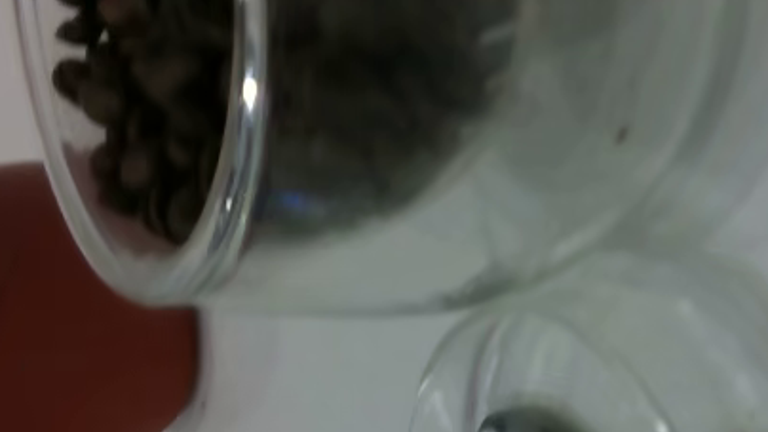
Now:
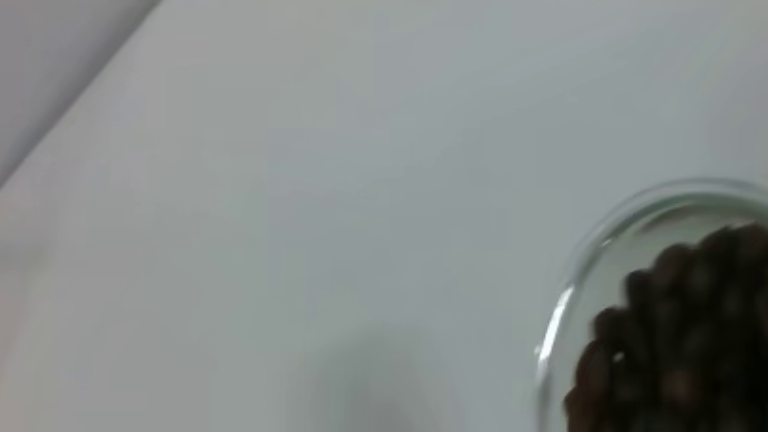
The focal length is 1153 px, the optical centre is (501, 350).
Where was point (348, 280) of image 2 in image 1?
out of view
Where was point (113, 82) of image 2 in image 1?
out of view
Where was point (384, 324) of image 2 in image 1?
out of view
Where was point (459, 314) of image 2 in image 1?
out of view
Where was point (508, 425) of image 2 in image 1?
hidden
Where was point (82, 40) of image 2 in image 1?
out of view
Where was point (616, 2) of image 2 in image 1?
out of view
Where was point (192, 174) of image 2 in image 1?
out of view
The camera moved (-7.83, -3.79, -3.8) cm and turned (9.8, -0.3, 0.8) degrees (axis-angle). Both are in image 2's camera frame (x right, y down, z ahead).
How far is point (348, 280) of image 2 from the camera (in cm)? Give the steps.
Match in image 1: out of view, so can't triangulate
Estimated depth ≈ 42.2 cm
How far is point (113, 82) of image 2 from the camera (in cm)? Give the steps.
Match in image 1: out of view, so can't triangulate
Estimated depth ≈ 59.4 cm
